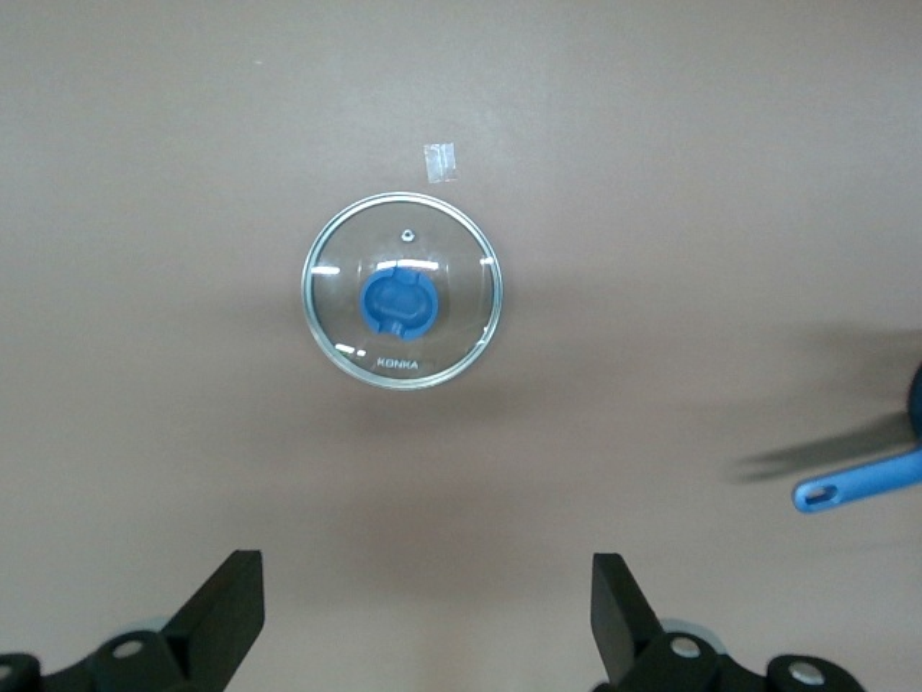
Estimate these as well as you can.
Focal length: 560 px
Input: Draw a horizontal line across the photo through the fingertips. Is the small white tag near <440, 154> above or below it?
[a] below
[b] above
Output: b
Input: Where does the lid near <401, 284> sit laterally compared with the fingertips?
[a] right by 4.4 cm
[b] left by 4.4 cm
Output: b
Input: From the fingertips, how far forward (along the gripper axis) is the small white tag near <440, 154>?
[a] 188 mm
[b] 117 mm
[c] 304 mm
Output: c
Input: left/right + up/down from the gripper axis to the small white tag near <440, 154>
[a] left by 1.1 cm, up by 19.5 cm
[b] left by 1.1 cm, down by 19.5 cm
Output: a
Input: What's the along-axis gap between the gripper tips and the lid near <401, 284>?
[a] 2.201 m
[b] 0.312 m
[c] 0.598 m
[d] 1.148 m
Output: b
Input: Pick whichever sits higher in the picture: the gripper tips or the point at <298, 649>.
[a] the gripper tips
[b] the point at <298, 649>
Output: a
